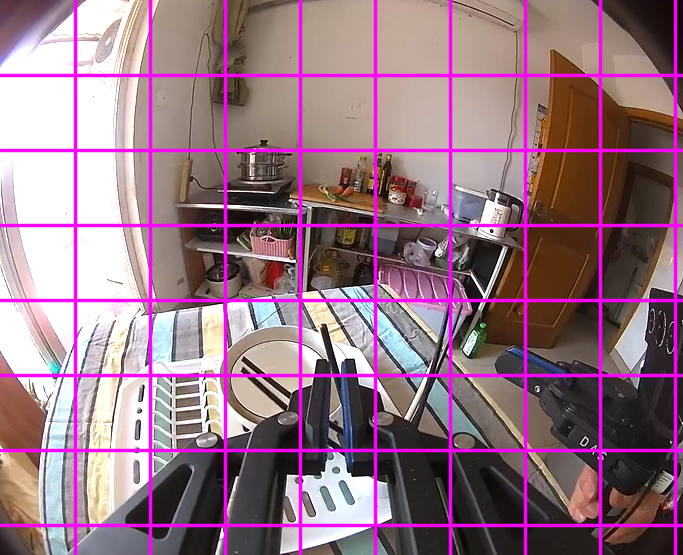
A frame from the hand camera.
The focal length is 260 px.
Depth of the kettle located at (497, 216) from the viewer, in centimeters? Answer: 104.8 cm.
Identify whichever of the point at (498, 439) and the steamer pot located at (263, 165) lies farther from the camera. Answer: The more distant is the steamer pot located at (263, 165).
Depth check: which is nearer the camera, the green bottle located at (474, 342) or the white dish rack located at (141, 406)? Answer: The white dish rack is closer to the camera.
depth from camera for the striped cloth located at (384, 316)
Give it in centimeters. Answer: It's 53.4 cm away.
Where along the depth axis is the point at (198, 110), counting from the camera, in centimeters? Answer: Maybe 100.9 cm.
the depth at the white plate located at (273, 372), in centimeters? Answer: Close to 31.1 cm.
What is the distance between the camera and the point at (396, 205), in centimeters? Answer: 132.8 cm from the camera.
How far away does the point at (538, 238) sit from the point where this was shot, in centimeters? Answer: The depth is 113.1 cm.
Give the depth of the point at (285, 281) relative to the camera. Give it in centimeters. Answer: The camera is 151.2 cm from the point at (285, 281).
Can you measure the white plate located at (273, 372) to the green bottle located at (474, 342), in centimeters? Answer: 139.7 cm or so.
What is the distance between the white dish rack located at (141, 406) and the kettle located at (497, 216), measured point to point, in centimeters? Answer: Estimated: 141.4 cm.
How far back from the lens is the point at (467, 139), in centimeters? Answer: Around 122.6 cm.
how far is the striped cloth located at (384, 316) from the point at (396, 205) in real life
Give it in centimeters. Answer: About 98.3 cm, straight-line.
